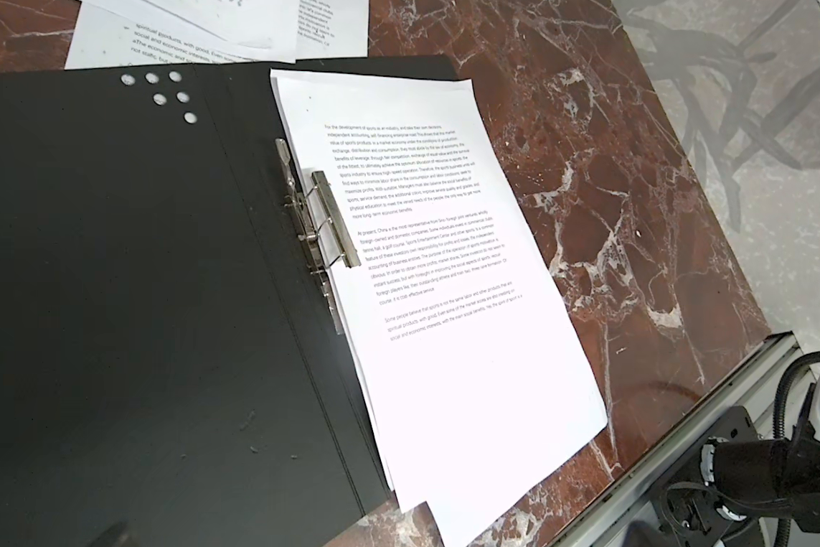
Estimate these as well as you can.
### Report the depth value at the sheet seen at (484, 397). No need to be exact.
Its depth is about 374 mm.

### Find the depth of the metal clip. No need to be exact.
The depth is 340 mm.

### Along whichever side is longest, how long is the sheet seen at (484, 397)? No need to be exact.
341 mm.

